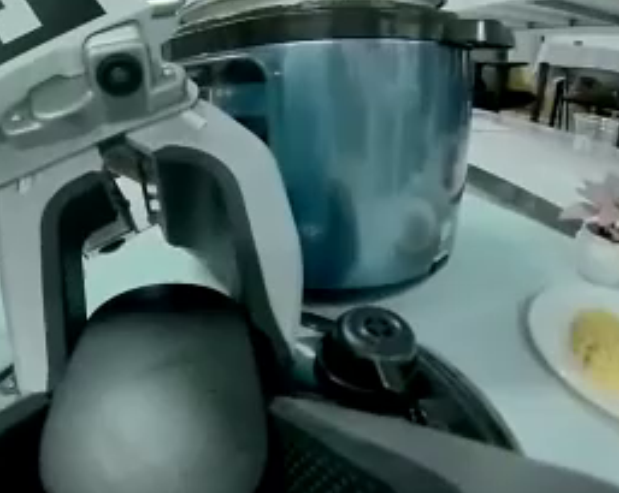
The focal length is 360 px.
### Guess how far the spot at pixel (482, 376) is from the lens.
0.228 m

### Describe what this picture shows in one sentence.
A gripper is over a pale table near a shiny blue metal cooker and a dark lid with a black knob, with a plate of yellow food and a small potted plant off to the right.

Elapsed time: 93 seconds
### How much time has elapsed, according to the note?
The elapsed time is 93 seconds.

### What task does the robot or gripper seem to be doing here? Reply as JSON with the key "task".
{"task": "handling the lid of a cooker"}

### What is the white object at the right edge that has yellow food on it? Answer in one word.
Plate

